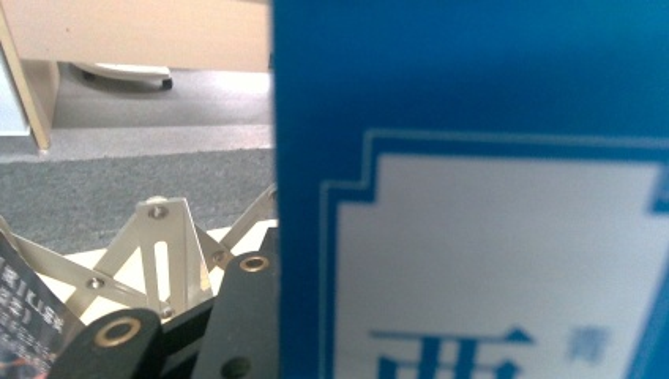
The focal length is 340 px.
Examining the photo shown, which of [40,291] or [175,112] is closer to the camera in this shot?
[40,291]

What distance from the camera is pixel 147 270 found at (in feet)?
0.664

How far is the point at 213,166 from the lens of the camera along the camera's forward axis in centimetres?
139.2

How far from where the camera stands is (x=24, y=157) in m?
1.185

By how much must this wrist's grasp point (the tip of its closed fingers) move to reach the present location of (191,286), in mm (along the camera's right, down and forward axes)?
(-101, 55, 104)

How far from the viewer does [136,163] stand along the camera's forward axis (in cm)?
129.7

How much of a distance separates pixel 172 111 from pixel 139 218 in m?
1.629

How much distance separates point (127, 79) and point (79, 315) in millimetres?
1780

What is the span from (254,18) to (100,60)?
537 millimetres

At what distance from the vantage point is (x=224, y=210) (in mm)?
1237

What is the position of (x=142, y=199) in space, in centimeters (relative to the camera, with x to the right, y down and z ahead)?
(-66.6, 3.6, 117.7)

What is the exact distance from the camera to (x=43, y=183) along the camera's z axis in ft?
3.674

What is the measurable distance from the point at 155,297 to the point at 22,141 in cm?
137.2

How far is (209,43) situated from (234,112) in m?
0.521

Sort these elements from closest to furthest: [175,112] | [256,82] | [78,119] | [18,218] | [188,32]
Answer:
[18,218] → [188,32] → [78,119] → [175,112] → [256,82]

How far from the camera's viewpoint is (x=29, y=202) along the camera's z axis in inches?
41.50

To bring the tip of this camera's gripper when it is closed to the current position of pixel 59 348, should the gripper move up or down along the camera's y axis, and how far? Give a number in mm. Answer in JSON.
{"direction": "down", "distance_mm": 71}

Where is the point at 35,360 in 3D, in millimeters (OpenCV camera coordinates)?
(-131, 75, 149)

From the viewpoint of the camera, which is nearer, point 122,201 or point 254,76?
point 122,201

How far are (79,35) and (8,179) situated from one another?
519 mm

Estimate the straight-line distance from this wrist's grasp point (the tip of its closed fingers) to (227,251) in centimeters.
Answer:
14.4

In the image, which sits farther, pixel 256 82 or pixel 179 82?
pixel 256 82

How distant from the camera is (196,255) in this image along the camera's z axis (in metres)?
0.199

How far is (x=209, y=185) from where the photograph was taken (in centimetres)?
131.0

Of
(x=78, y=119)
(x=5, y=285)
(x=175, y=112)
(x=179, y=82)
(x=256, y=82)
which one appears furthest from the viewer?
(x=256, y=82)

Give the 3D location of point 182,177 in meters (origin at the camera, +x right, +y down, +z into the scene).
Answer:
(-0.584, -0.044, 1.301)
